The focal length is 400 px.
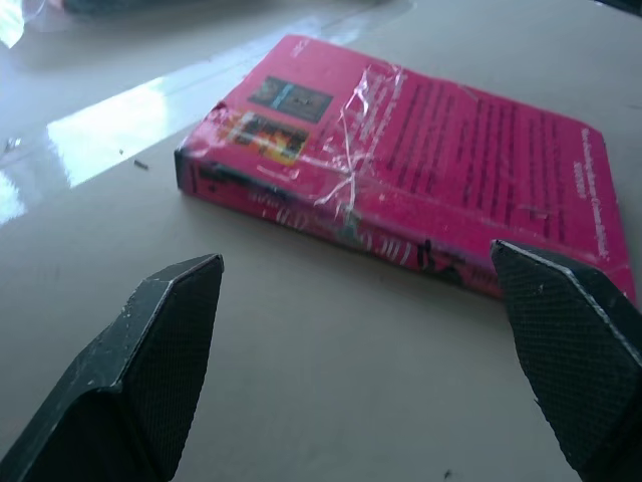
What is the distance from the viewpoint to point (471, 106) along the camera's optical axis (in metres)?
0.226

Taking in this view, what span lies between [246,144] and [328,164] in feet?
0.128

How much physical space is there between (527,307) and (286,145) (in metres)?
0.131

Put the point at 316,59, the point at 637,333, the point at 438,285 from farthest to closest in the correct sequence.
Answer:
1. the point at 316,59
2. the point at 438,285
3. the point at 637,333

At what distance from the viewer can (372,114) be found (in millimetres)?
207

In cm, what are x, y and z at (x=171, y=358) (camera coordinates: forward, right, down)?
(7.0, -2.7, 2.1)

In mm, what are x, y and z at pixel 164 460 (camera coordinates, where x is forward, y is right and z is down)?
(66, -27, 37)

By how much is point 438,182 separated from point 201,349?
0.448 ft

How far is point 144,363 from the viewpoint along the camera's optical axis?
0.061 metres

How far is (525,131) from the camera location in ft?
0.717

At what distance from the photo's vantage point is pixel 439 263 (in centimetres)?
16.6

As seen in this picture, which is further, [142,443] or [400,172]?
[400,172]

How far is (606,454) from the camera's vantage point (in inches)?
2.45

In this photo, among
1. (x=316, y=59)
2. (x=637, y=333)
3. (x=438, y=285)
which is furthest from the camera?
(x=316, y=59)

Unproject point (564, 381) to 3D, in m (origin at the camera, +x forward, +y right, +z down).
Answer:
(0.072, 0.045, 0.025)

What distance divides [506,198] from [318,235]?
89mm

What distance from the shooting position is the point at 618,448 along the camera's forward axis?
0.060 m

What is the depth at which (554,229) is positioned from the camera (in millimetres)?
174

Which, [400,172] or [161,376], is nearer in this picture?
[161,376]

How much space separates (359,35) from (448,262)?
242 millimetres

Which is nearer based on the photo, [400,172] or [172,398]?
[172,398]

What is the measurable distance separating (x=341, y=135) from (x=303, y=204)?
4.8cm

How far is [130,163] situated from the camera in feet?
0.642
